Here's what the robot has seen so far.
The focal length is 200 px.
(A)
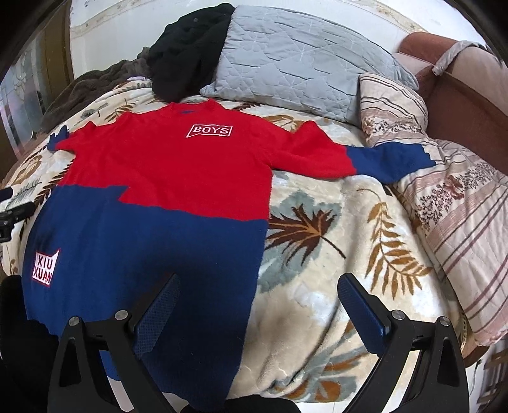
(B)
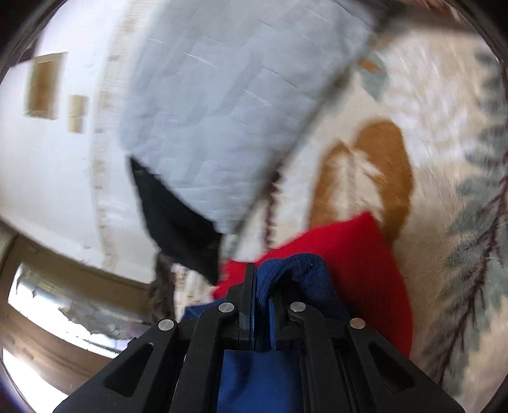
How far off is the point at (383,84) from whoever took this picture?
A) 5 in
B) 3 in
A
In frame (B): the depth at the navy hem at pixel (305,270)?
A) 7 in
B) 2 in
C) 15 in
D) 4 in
D
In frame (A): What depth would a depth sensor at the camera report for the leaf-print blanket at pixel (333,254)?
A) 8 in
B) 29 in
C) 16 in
A
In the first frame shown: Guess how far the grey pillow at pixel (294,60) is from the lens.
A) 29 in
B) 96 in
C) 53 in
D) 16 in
D
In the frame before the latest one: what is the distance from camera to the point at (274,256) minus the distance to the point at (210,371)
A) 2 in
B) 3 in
B
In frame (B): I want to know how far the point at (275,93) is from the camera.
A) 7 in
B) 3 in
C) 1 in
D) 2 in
A
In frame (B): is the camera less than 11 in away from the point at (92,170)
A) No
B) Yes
A
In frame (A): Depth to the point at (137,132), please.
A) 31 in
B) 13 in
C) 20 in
B
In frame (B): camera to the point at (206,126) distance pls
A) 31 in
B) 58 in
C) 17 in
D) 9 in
D
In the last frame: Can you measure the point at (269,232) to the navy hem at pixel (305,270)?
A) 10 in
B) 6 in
B
